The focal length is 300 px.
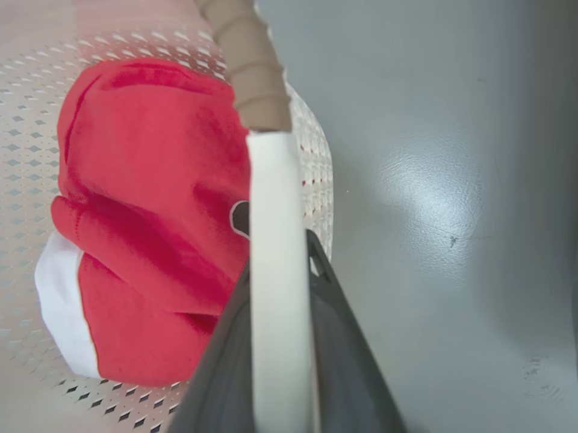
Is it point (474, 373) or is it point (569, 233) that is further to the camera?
point (474, 373)

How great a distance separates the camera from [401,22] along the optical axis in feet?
0.920

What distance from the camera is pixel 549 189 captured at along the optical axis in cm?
25.9

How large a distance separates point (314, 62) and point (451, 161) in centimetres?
16.8

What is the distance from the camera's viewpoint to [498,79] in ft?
0.858

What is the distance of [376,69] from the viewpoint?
0.954 ft

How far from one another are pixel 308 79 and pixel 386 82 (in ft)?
0.255

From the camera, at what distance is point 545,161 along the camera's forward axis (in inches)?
10.15

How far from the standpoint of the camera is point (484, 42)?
261 mm

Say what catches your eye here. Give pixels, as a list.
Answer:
- white handle (274, 199)

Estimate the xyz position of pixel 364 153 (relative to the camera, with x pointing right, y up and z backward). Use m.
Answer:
(0.076, 0.064, -0.301)

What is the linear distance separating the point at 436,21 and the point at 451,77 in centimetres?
5.4

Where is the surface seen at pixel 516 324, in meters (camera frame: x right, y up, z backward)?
(0.212, -0.101, -0.279)

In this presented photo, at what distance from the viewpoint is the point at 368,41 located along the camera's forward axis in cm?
29.1

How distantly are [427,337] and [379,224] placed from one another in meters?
0.125

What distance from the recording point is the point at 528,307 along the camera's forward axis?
0.899 feet
